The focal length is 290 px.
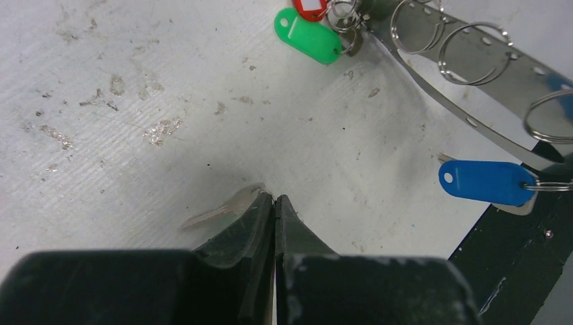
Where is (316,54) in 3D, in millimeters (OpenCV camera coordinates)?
(21, -74, 194)

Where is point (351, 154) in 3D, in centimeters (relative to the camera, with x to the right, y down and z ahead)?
(4.8, -0.9, 21.0)

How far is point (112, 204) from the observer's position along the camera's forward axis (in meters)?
0.157

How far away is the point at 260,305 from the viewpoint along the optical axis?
8.7 centimetres

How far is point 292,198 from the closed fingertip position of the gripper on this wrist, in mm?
47

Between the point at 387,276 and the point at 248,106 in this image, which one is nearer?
the point at 387,276

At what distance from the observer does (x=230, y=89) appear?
0.177 meters

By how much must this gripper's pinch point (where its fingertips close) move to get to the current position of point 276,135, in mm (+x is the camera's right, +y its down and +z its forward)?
(-1, -36, 40)

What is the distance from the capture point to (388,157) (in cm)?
22.3

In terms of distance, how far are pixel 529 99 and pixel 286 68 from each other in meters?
0.129

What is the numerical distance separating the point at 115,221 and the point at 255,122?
9.7cm

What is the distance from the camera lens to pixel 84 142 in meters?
0.151

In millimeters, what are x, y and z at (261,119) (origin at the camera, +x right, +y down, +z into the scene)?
(-15, -29, 185)

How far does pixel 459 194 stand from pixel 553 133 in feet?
0.224

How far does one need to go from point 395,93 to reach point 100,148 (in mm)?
200

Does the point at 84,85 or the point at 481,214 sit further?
the point at 481,214

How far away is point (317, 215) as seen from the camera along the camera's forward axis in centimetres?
20.3

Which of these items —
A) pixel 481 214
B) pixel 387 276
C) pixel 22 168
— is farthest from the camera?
pixel 481 214

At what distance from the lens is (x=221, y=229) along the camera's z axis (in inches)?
7.04

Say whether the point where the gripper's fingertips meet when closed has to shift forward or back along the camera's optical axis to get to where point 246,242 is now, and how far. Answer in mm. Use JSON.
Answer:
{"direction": "back", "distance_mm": 65}

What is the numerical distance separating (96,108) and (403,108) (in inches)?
8.08

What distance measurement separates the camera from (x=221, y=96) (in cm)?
17.6

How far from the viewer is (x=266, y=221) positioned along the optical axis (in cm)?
10.8

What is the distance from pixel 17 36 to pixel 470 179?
0.781 feet

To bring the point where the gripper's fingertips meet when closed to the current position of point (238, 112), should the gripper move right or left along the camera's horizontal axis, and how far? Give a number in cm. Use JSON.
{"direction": "left", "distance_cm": 2.3}

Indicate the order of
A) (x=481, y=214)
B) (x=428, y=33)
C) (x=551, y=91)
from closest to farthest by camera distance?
(x=551, y=91) → (x=428, y=33) → (x=481, y=214)

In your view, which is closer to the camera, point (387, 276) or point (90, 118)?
point (387, 276)
